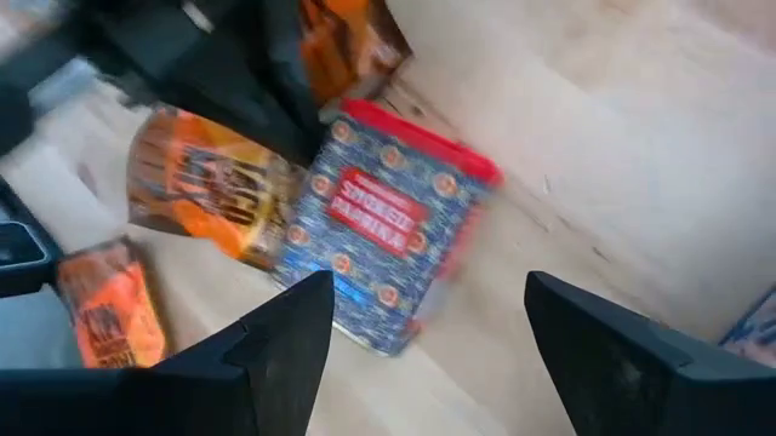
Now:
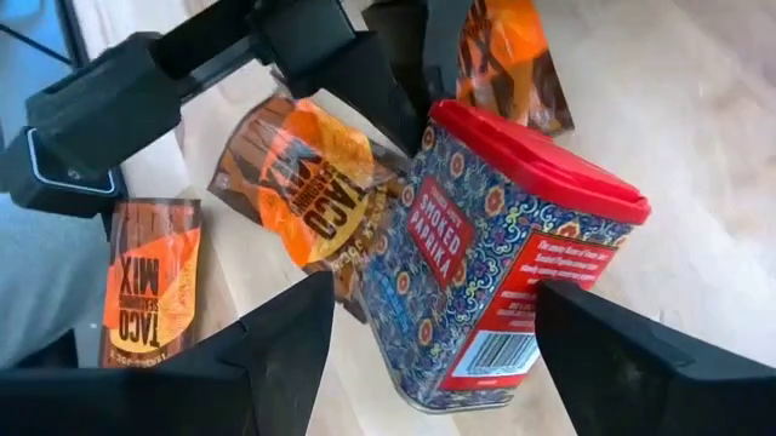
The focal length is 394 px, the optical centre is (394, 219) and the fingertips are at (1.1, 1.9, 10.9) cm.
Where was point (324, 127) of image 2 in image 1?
[209, 128]
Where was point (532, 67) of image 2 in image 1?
[365, 5]
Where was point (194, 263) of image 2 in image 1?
[145, 293]
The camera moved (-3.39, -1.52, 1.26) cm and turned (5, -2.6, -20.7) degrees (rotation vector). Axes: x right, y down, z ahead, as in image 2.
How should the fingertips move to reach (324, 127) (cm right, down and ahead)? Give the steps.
Same point in image 1: (209, 128)
Lens distortion: small
Without the rotation = (209, 128) rotated by (-5, 2.6, 20.7) degrees = (270, 111)
Parallax in x = 270 - 324 = -54 px
Pixels from centre = 270 - 394 = -124 px
Depth = (focal length * move right - pixels from centre * move ahead) / parallax = (394 * (-3.39) - (-124) * 1.26) / (-54) = (-1335.66 - (-156.24)) / (-54) = -1179.42 / (-54) = 21.8 cm
Right of the camera = (x - centre x) * depth / focal length = (324 - 394) * 21.8 / 394 = -3.9 cm
Down from the camera = (y - centre y) * depth / focal length = (127 - 219) * 21.8 / 394 = -5.1 cm
Offset = (right, down, depth) - fingertips = (-3.9, -5.1, 21.8) - (1.1, 1.9, 10.9) = (-5.0, -7.0, 10.9) cm
Would the fingertips close on that exact spot? no
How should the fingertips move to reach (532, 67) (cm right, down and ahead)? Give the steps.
Same point in image 1: (365, 5)
Lens distortion: small
Without the rotation = (365, 5) rotated by (-5, 2.6, 20.7) degrees = (452, 53)
Parallax in x = 452 - 532 = -80 px
Pixels from centre = 452 - 394 = 58 px
Depth = (focal length * move right - pixels from centre * move ahead) / parallax = (394 * (-3.39) - 58 * 1.26) / (-80) = (-1335.66 - 73.08) / (-80) = -1408.74 / (-80) = 17.6 cm
Right of the camera = (x - centre x) * depth / focal length = (532 - 394) * 17.6 / 394 = 6.2 cm
Down from the camera = (y - centre y) * depth / focal length = (67 - 219) * 17.6 / 394 = -6.8 cm
Offset = (right, down, depth) - fingertips = (6.2, -6.8, 17.6) - (1.1, 1.9, 10.9) = (5.1, -8.7, 6.7) cm
Would the fingertips close on that exact spot? no
